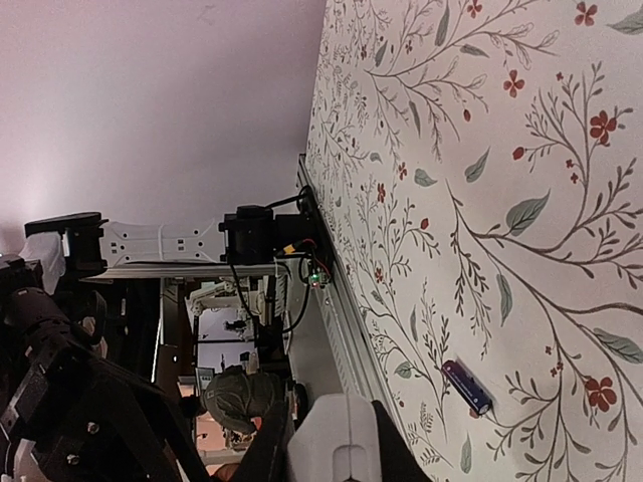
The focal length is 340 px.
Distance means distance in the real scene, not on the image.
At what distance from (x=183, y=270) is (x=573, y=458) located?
797mm

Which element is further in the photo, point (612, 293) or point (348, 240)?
point (348, 240)

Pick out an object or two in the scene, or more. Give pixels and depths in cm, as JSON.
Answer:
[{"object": "bench", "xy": [563, 201], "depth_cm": 12.1}, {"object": "dark battery", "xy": [467, 388], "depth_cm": 17.3}]

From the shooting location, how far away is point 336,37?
0.436 m

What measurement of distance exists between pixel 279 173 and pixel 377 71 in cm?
43.9

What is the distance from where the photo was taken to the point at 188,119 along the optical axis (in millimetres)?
607

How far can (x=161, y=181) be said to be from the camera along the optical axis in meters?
0.676

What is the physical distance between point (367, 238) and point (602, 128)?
262 millimetres

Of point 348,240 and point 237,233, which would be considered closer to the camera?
point 348,240

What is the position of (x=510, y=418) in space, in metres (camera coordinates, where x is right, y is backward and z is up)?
(0.098, -0.144, -0.094)

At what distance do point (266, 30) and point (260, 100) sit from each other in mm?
138

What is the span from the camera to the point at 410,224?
0.260m

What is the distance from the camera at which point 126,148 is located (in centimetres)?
61.2

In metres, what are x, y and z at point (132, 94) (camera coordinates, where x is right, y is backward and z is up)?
(-0.367, -0.549, 0.278)

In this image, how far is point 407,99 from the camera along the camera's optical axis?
0.252 m

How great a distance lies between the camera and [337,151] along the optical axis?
44.7 centimetres

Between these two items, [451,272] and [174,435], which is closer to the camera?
[174,435]

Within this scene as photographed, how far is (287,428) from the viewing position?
0.082 meters
